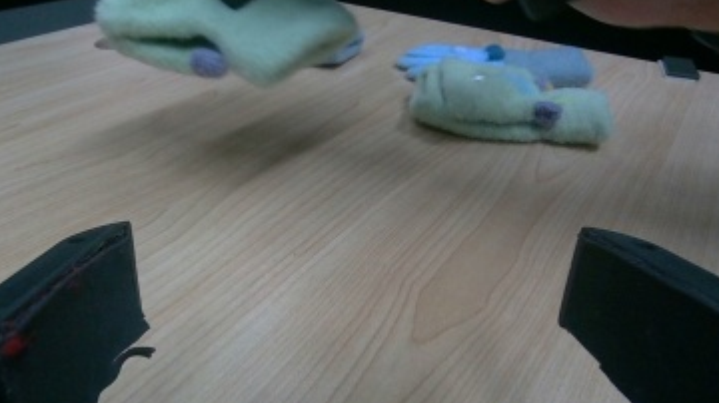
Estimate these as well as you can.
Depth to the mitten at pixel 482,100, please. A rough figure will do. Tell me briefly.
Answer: Around 10 in.
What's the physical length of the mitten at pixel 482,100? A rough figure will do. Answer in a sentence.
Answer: I'd guess 4 in.
